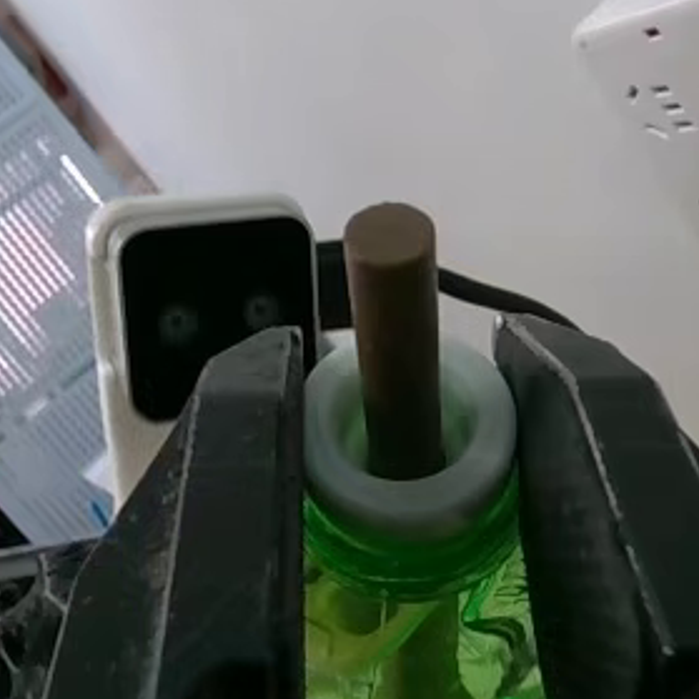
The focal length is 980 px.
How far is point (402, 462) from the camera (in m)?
0.09
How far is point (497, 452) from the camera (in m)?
0.09
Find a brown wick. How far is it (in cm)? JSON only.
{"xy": [397, 336], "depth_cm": 8.2}
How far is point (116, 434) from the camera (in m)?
0.20
